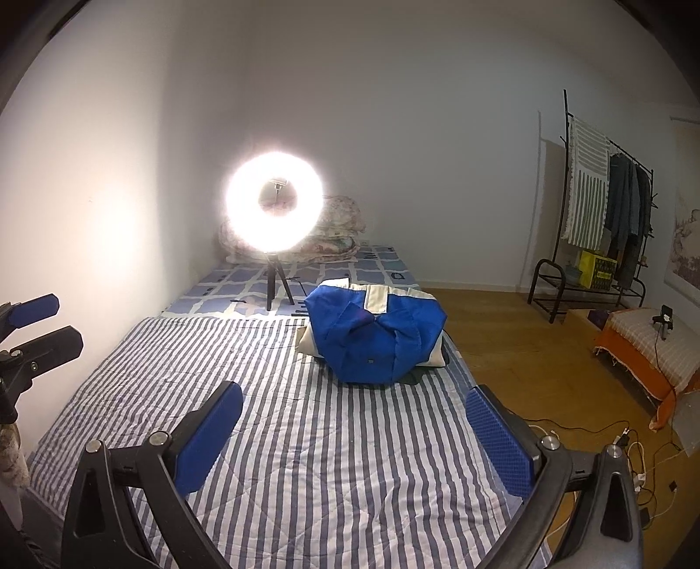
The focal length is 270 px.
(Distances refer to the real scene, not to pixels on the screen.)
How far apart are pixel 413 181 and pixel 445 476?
1.770m

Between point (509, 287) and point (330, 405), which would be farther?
point (509, 287)

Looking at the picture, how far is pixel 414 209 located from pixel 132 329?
68.91 inches

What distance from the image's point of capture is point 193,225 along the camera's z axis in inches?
39.16

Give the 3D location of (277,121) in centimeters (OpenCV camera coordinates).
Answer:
(-49.3, -121.5, 147.3)

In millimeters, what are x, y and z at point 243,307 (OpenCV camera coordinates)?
(-341, 19, 818)

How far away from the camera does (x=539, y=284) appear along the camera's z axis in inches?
72.49

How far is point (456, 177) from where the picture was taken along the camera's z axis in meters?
1.662

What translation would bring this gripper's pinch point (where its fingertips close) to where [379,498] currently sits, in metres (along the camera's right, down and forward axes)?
(0.037, 0.222, 0.155)

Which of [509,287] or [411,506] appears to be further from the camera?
[509,287]

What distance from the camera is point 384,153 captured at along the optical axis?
5.243ft

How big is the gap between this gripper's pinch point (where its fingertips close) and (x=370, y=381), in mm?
387

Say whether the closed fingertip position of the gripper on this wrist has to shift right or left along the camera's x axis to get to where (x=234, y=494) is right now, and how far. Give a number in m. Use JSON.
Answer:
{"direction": "left", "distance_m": 0.159}

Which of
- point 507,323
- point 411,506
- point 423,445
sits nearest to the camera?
point 411,506

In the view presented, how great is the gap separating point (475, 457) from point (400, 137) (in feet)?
5.967

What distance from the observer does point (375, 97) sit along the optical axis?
56.11 inches

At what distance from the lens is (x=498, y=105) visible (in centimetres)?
139.8

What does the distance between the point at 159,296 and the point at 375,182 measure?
145.4 cm

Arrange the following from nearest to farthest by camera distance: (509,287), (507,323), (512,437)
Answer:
1. (512,437)
2. (507,323)
3. (509,287)

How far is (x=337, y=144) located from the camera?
156.1cm

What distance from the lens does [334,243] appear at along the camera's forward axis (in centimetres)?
127.9

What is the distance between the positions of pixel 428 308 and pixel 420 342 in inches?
4.32

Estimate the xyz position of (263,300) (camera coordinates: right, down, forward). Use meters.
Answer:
(-0.293, -0.005, 0.875)

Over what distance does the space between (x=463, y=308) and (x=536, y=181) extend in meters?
1.263

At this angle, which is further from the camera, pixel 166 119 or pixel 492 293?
pixel 492 293

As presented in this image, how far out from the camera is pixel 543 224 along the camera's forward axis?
177.6 centimetres

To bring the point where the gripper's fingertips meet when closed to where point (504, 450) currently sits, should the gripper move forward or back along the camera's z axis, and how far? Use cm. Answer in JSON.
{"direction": "back", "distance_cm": 5.2}
